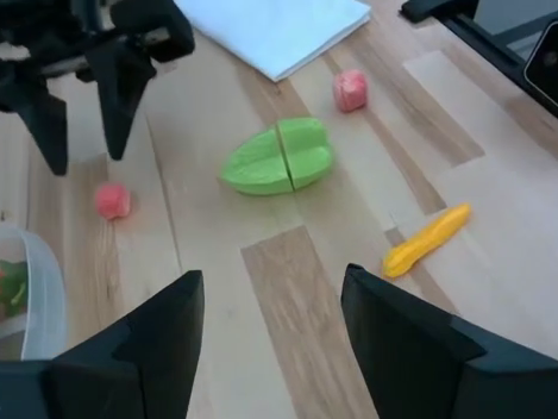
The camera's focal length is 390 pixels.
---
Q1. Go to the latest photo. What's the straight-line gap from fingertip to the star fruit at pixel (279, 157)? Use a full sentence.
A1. Measured from the fingertips, the star fruit at pixel (279, 157) is 15 cm away.

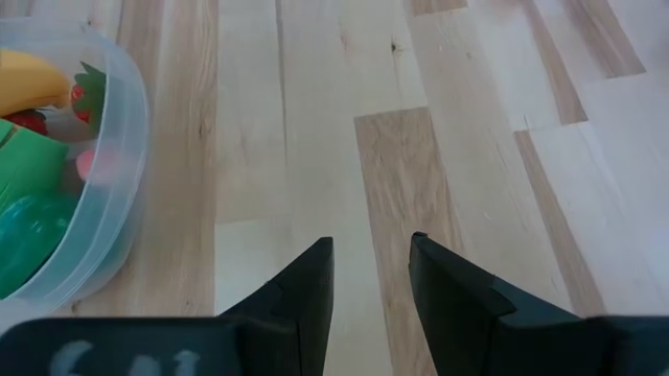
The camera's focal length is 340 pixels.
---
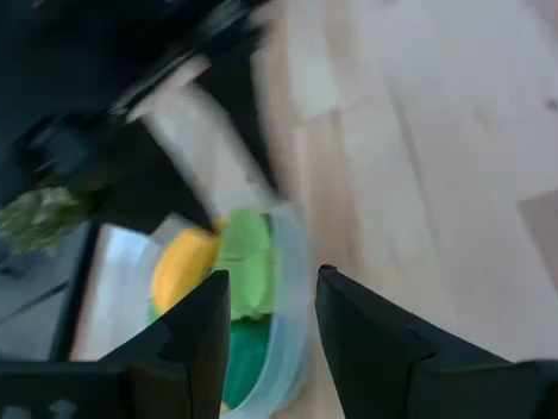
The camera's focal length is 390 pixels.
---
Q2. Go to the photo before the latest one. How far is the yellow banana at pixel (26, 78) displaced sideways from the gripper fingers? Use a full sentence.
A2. The side offset from the fingertips to the yellow banana at pixel (26, 78) works out to 18 cm left.

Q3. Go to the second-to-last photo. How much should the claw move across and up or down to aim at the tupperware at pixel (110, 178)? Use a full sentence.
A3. To center the tupperware at pixel (110, 178) on the tool axis, the gripper moves 12 cm left and 1 cm up.

